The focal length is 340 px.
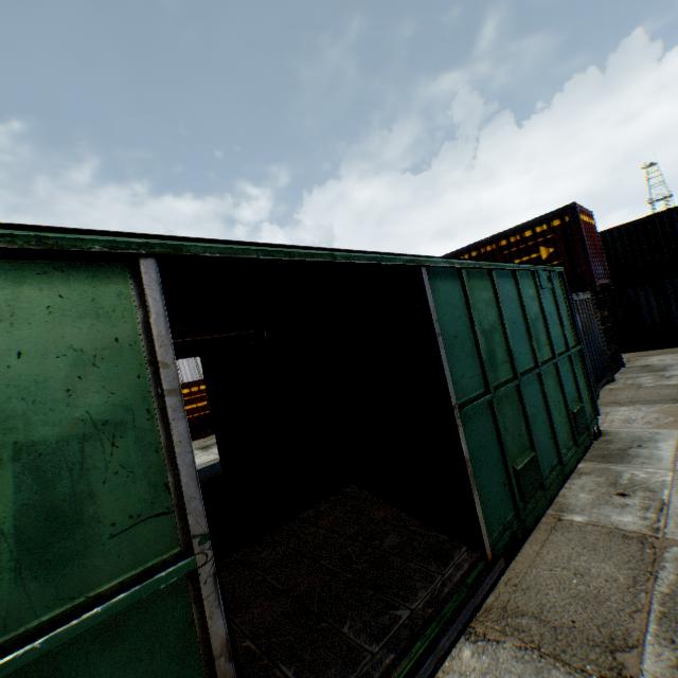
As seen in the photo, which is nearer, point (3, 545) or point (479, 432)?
point (3, 545)

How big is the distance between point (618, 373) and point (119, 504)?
49.4ft

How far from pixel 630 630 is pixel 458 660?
1411 millimetres

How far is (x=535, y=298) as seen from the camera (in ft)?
19.0

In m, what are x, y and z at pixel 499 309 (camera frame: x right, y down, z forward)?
(2.21, -0.40, 4.66)

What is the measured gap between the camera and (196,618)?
66.1 inches

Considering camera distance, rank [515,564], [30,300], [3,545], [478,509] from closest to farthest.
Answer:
[3,545] < [30,300] < [478,509] < [515,564]

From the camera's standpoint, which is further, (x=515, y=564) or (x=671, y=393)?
(x=671, y=393)

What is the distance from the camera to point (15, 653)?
49.1 inches

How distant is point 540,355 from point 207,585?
551cm

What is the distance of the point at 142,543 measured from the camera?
160cm

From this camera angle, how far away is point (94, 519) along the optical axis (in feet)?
4.92

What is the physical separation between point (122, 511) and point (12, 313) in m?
0.99

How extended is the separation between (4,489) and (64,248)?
3.37ft

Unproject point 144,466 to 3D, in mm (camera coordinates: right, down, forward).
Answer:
(-950, 624, 1656)

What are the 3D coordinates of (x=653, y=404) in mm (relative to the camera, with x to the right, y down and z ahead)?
(7420, 1539, 8008)

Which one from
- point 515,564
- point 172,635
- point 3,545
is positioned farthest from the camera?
point 515,564

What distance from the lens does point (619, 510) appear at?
14.2 ft

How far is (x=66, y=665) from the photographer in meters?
1.36

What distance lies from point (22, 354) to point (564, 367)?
7.17 m

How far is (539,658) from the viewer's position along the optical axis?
2.68 meters

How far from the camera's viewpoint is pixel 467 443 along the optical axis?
11.8 ft

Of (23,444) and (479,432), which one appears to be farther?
(479,432)
